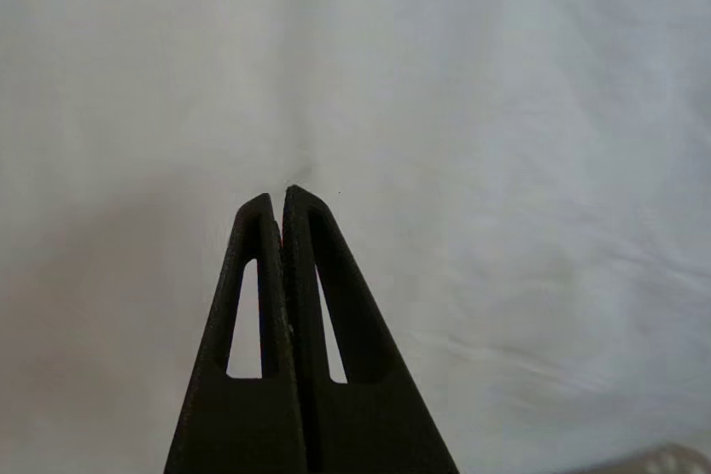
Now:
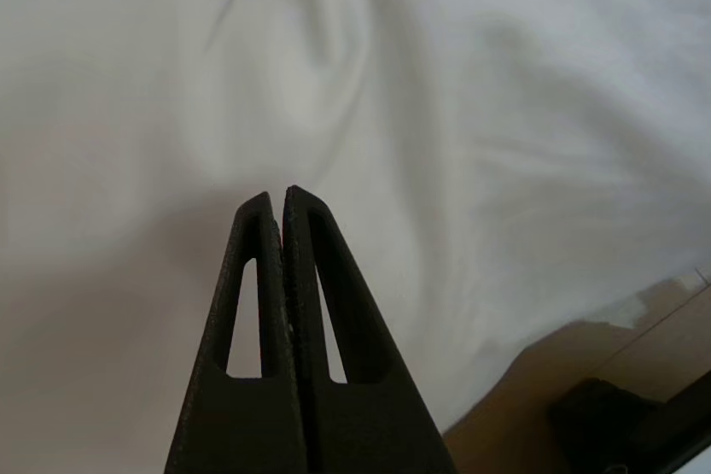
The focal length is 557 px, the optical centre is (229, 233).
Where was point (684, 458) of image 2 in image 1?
out of view
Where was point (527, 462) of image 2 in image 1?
out of view
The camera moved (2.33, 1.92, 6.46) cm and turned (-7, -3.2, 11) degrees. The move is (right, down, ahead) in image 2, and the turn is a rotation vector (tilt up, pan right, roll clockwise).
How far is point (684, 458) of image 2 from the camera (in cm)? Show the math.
Same point in image 1: out of view, so can't triangulate
Depth ~ 41.1 cm
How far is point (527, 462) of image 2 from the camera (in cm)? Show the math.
Same point in image 1: out of view, so can't triangulate
Depth ~ 64.5 cm
